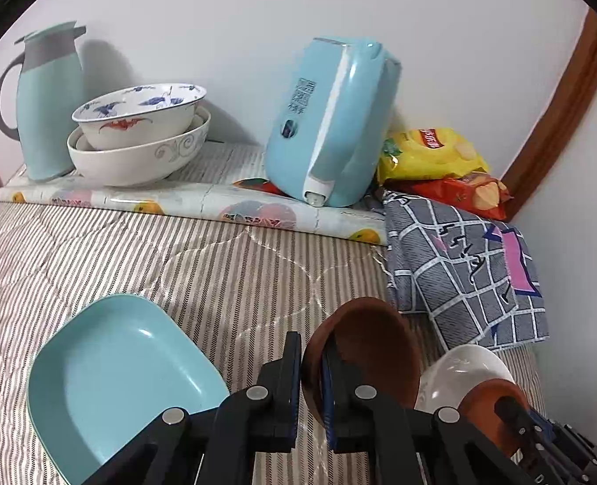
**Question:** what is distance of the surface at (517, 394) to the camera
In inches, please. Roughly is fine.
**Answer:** ~5 inches.

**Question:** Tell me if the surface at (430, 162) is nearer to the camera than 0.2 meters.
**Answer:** Nope.

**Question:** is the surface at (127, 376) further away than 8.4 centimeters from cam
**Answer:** Yep.

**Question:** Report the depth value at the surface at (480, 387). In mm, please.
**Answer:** ~149 millimeters.

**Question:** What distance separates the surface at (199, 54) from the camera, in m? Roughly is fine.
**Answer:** ~0.31 meters.

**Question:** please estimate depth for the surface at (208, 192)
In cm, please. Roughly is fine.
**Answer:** ~29 centimeters.

